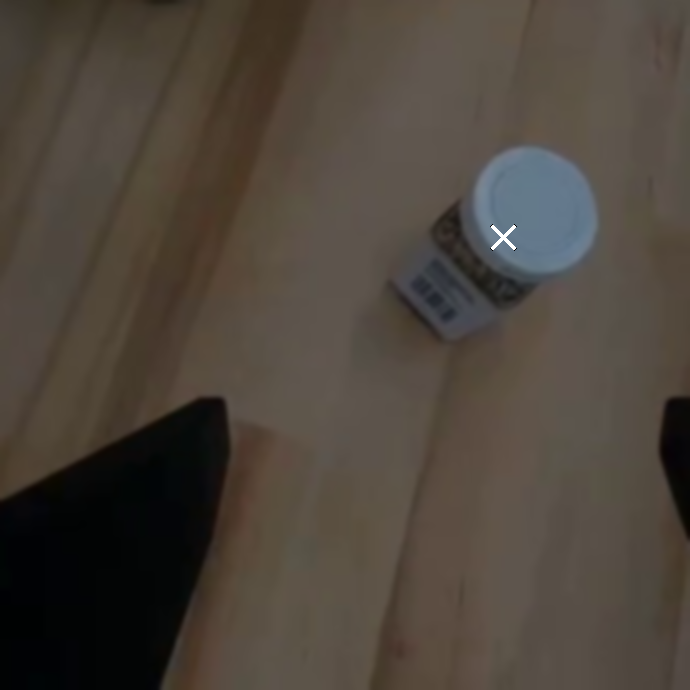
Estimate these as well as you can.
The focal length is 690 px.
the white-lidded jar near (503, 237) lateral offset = 2.6 centimeters to the right
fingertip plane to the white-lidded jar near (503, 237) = 12.2 centimeters
